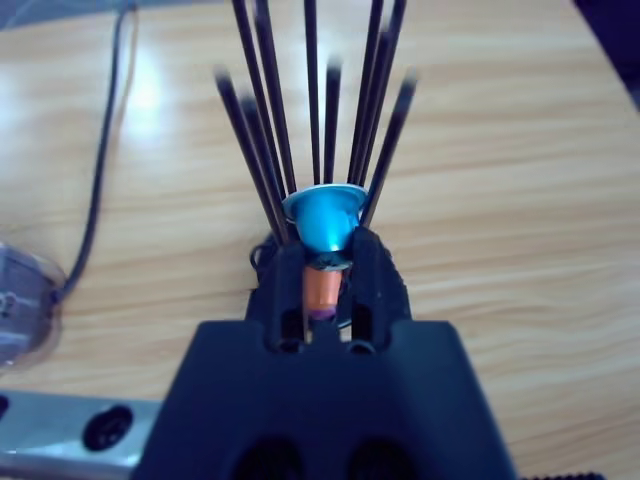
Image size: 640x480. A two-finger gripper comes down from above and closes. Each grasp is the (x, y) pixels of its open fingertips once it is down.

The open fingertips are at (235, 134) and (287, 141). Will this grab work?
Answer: No

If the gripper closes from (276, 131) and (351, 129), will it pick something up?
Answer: Yes

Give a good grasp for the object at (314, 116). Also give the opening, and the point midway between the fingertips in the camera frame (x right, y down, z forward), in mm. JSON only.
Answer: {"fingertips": [[297, 138], [331, 127]], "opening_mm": 23, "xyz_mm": [-8, -76, 187]}

